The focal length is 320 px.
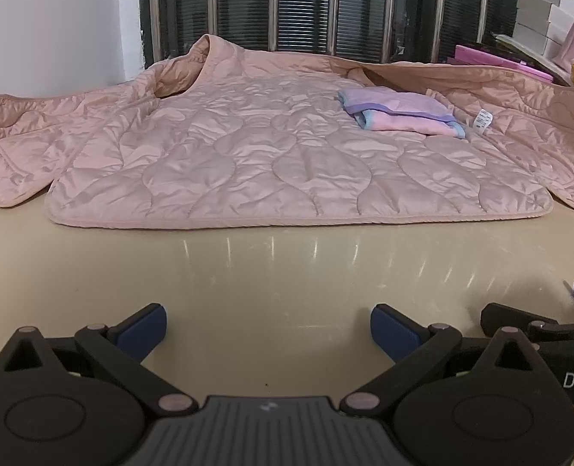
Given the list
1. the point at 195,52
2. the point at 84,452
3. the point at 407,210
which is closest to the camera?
the point at 84,452

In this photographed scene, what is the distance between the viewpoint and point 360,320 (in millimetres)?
160

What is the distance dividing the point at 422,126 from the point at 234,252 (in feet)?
1.009

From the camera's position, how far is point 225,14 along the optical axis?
0.593 metres

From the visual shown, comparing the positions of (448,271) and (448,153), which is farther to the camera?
(448,153)

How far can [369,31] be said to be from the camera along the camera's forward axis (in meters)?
0.638

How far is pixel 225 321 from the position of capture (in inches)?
6.17

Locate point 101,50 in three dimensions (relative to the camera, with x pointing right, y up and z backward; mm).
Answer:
(-424, 425, -565)

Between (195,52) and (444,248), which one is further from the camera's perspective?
(195,52)

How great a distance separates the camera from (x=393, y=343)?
11.9 cm

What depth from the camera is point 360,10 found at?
0.607m

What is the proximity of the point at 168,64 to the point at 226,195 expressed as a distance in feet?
1.266

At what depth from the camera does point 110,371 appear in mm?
64

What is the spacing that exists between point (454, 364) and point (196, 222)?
0.581 ft

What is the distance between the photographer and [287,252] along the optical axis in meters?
0.200

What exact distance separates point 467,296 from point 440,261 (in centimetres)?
3.3

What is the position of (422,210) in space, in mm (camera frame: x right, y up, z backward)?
(104, 17, -232)
